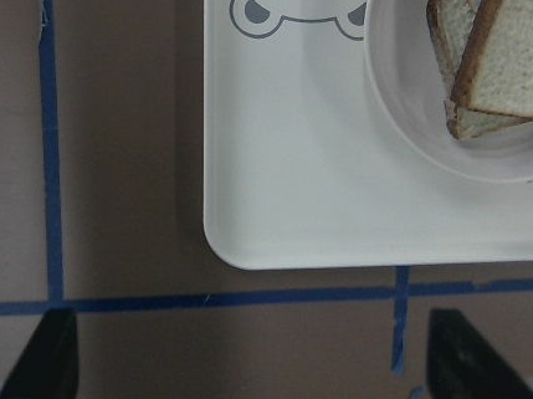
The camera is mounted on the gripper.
Tell me how to nudge the arm so it's aiming right at the bread at 527,65. Reply in plain English.

18.5 cm to the right and 6.7 cm up in the tool frame.

Distance the end effector must still advance to come level with the bread at 527,65? Reply in plain English.

Roughly 20.3 cm.

